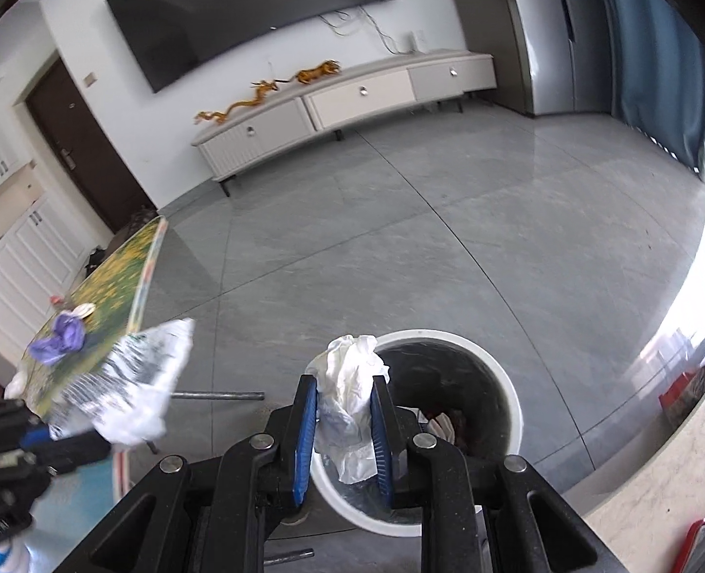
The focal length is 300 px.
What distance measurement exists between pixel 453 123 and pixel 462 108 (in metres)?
0.32

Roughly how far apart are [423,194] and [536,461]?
913 millimetres

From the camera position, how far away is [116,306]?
0.910 feet

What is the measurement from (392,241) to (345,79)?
41.57 inches

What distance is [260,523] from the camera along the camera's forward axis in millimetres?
50

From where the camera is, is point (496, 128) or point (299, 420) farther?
point (496, 128)

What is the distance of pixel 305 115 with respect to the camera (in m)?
1.40

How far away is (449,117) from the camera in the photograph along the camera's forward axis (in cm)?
153.8

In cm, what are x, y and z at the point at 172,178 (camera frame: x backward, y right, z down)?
(-168.2, -121.1, -76.0)

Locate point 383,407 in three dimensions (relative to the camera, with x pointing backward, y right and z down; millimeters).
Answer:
(-95, 11, 40)

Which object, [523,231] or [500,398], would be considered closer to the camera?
[500,398]

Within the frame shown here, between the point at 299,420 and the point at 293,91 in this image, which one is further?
the point at 293,91

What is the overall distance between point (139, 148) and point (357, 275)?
1.78m

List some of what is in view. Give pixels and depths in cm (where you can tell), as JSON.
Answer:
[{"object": "purple bag", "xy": [60, 342]}, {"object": "white tissue", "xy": [352, 398], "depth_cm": 10.8}]

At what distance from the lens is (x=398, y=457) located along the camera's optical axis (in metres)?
0.07

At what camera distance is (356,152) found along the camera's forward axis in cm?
148.0

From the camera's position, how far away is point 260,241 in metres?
1.15

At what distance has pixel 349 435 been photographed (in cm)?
10.6
